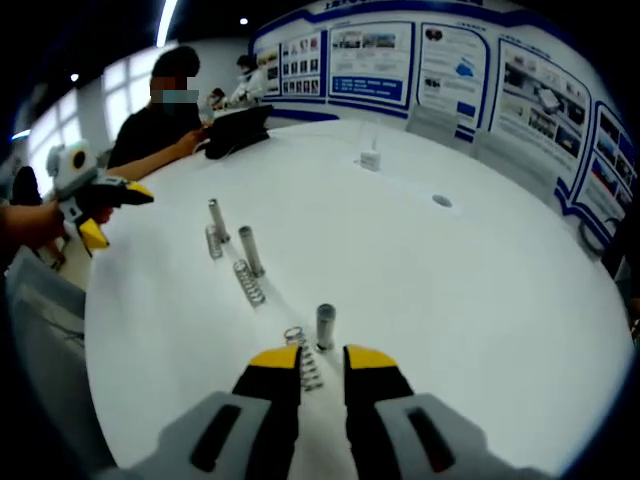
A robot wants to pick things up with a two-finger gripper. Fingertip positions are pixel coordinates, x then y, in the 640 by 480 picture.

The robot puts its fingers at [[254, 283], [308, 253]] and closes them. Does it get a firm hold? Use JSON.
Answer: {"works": false, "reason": "misses"}

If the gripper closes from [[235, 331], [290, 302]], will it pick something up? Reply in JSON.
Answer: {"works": false, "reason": "misses"}

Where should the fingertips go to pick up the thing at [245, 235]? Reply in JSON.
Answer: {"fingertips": [[231, 267], [273, 248]]}

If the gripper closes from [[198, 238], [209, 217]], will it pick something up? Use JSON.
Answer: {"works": false, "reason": "misses"}

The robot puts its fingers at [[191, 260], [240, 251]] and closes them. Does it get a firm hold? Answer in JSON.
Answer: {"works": false, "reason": "misses"}

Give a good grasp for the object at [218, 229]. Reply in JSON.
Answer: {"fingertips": [[204, 228], [233, 215]]}

